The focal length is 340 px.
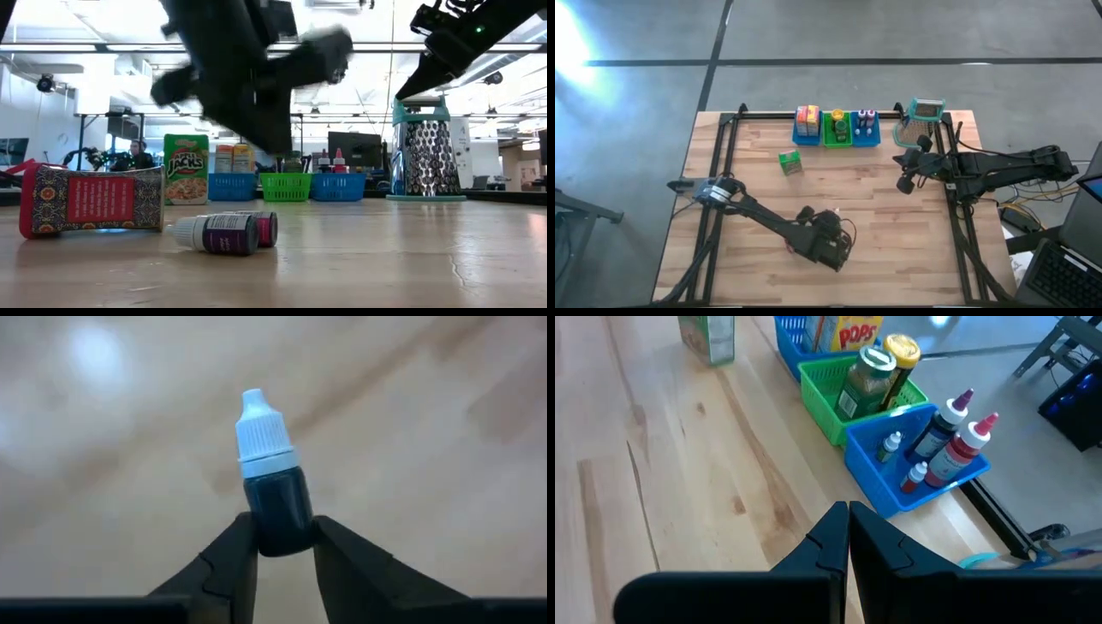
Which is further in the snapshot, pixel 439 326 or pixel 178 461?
pixel 439 326

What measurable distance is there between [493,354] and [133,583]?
237 mm

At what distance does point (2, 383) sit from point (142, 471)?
11.7 centimetres

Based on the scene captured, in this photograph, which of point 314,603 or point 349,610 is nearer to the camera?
point 349,610

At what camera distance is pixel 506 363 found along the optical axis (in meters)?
0.203

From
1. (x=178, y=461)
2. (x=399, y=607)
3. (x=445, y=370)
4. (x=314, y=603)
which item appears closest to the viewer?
(x=399, y=607)

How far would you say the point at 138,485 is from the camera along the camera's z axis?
0.570ft

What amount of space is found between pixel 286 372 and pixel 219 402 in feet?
0.146

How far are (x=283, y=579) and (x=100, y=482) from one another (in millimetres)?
108

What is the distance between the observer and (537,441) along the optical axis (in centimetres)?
18.3

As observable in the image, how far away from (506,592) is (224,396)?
168mm

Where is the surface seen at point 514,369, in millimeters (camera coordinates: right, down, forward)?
(139, -58, 201)

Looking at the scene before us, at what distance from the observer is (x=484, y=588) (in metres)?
0.154

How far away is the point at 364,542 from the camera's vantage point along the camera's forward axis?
85mm

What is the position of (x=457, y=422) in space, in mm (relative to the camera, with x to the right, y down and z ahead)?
(99, -26, 188)

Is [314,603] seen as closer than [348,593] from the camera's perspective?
No

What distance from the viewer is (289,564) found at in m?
0.158

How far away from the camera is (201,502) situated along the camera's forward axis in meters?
0.170

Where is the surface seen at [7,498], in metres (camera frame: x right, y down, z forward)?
(-0.143, 0.015, 0.171)

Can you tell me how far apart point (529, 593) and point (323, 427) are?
0.393ft

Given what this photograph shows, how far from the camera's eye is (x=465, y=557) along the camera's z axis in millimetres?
159

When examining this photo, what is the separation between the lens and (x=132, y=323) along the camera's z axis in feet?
0.720

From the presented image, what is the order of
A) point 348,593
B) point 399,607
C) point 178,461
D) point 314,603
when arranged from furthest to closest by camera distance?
1. point 178,461
2. point 314,603
3. point 348,593
4. point 399,607
